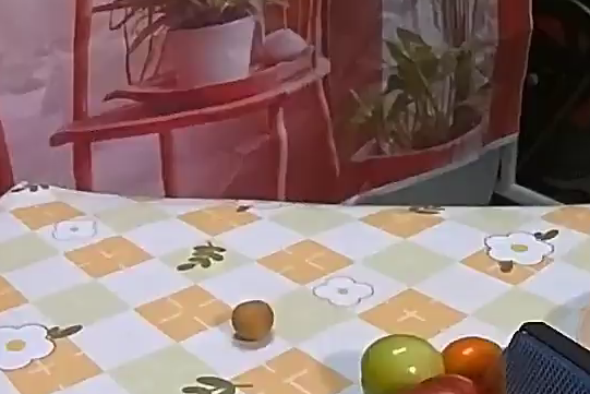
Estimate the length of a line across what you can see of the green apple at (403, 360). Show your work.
Actual size: about 4.6 cm
Edges: (361, 386), (430, 344)
Apparent size = sqrt((430 - 361)^2 + (386 - 344)^2) = 81 px
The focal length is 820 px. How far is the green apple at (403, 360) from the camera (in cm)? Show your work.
Depth = focal length * actual size / apparent size = 820 * 4.6 / 81 = 46.6 cm
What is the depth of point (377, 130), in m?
1.349
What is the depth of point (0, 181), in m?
0.975
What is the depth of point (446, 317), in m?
0.547
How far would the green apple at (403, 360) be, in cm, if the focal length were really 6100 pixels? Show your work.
Depth = focal length * actual size / apparent size = 6100 * 4.6 / 81 = 346.4 cm
